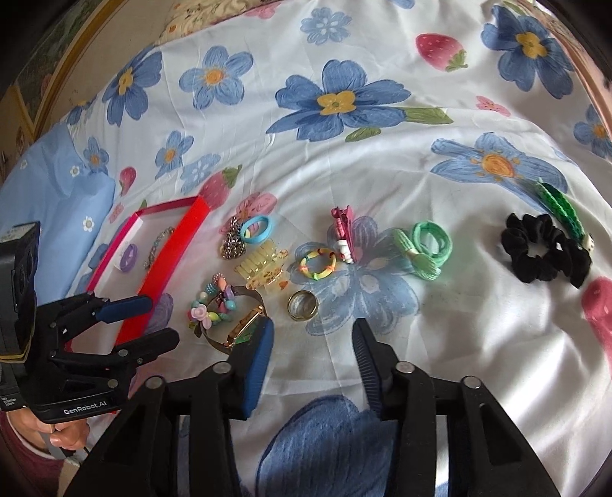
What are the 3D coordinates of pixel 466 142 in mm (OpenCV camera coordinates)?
(198, -151, 222)

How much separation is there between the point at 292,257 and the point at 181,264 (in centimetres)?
14.6

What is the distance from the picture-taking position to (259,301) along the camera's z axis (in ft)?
0.600

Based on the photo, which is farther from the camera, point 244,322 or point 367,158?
point 367,158

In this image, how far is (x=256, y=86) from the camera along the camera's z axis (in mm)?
399

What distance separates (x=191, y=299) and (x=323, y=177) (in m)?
0.191

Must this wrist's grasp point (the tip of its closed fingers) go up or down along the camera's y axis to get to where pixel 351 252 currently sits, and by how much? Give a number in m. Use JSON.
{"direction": "up", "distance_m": 0.044}

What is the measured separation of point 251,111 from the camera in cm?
43.5

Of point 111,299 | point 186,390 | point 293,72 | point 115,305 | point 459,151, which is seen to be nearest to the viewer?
point 186,390

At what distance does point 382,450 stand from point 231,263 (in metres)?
0.207

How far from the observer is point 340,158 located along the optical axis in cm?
26.4

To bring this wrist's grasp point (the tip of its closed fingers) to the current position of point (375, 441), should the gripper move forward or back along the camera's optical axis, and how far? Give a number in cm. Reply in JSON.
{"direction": "back", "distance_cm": 3.9}

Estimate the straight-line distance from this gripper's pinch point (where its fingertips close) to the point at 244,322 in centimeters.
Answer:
5.2

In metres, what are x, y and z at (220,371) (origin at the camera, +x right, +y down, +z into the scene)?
(-0.031, 0.037, 0.070)

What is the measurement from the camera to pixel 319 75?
0.380m

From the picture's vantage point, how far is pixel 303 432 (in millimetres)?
102

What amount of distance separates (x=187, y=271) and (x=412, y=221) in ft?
0.769

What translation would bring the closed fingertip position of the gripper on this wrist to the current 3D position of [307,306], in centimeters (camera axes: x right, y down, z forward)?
(-0.3, -0.4, 3.8)

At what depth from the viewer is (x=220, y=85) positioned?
390mm

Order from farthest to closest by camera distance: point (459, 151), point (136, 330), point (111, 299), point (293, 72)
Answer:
point (293, 72)
point (111, 299)
point (459, 151)
point (136, 330)

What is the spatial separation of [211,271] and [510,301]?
0.261 m

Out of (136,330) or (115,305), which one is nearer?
(115,305)

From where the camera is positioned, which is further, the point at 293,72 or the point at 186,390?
the point at 293,72

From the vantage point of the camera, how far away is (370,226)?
192mm

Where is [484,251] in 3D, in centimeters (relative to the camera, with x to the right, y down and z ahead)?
(12.5, -0.8, 13.6)

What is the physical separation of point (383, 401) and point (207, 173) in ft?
1.526

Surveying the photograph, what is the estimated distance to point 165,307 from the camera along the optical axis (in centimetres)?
21.0
